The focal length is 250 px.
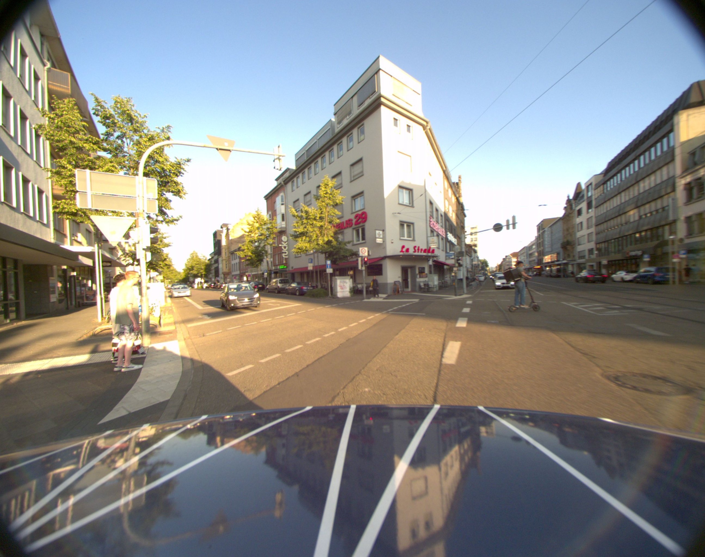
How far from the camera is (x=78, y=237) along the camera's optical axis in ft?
63.3

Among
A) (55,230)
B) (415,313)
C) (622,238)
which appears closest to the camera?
(415,313)

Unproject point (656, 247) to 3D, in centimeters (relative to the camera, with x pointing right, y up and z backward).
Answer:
(3418, 380, -2800)

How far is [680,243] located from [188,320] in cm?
4406

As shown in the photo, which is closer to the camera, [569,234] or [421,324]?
[421,324]

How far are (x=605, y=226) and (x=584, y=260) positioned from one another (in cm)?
1296

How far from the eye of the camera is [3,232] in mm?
6553

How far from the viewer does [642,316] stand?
7680 millimetres

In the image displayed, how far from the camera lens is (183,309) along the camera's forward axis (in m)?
16.2

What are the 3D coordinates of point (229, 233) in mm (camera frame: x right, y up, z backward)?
(-34951, 13520, -69617)

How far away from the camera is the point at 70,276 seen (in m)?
17.0

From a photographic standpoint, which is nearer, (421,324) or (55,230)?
(421,324)

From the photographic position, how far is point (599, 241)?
1792 inches

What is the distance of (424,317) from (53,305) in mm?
20251

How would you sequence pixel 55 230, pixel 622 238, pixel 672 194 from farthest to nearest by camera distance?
1. pixel 622 238
2. pixel 672 194
3. pixel 55 230

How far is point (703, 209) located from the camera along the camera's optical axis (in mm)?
23519

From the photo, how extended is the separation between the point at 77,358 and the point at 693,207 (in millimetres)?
45427

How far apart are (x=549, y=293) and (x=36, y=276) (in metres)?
31.0

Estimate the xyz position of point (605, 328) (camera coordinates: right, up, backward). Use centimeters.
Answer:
(648, -121, -639)

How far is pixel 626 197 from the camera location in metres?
36.8

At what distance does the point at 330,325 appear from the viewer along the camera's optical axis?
881cm

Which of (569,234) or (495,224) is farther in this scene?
(569,234)

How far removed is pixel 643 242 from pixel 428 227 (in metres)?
31.9
